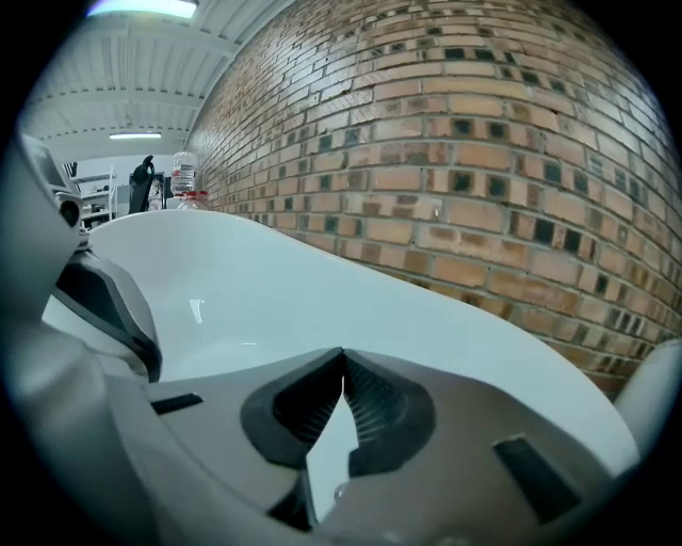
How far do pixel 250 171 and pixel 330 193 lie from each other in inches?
20.22

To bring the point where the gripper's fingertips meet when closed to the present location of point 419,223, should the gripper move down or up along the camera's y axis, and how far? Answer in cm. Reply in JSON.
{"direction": "up", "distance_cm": 15.0}

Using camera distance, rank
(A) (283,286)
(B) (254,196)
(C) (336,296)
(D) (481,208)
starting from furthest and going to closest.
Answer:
(B) (254,196) → (A) (283,286) → (C) (336,296) → (D) (481,208)

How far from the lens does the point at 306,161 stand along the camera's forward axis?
0.437 metres

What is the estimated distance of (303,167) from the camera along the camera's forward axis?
0.448m

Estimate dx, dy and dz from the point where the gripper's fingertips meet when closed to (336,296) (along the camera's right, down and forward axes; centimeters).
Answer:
(-0.9, 1.4, 28.4)

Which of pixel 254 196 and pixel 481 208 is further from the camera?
pixel 254 196

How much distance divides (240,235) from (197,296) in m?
0.302

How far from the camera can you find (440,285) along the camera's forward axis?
1.017ft

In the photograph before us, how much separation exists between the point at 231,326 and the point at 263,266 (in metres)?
0.274

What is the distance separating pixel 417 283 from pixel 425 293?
0.183 feet

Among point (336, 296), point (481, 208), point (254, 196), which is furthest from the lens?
point (254, 196)

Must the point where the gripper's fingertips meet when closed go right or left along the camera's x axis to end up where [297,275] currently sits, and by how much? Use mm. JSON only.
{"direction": "left", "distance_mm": 122}

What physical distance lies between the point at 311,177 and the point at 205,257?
0.524 meters

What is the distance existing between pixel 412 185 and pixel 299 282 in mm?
374

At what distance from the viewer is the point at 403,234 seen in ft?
1.097

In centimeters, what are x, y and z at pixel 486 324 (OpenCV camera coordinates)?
(24.6, 9.4, 21.4)

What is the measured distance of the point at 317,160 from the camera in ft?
1.361

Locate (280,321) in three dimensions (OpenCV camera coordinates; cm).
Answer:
(-19.7, 16.5, 48.1)

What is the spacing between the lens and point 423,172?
0.917 feet

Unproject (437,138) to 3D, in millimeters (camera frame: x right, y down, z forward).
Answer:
(192, -267, 243)

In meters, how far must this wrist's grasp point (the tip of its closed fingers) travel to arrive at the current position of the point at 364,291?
0.249

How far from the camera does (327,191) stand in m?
0.418

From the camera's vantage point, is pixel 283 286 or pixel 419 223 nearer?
pixel 419 223

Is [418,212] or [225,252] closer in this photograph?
[418,212]

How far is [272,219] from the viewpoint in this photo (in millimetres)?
585

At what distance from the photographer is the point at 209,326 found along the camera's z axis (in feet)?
1.673
